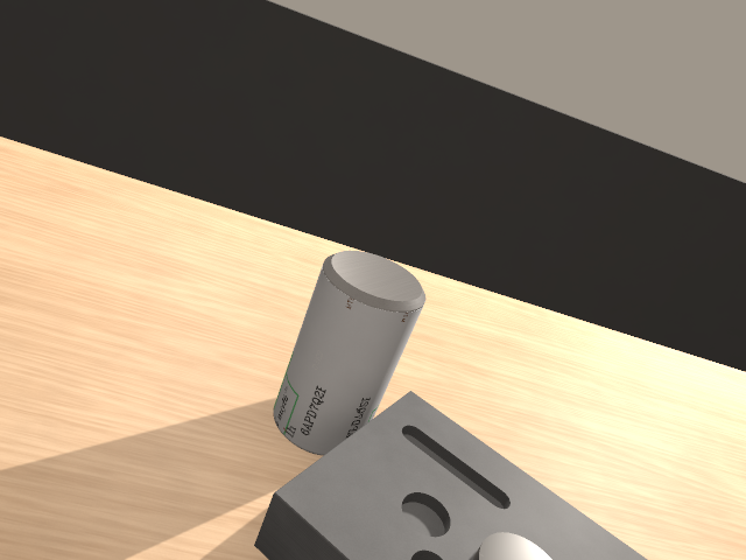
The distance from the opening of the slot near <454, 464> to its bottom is 8 mm.
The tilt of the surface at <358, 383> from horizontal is 90°.
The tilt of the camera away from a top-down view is 65°.
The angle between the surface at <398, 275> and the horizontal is 0°.
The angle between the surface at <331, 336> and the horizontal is 90°.
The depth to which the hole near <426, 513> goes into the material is 8 mm.
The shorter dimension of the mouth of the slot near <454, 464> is 15 mm.
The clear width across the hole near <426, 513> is 28 mm.
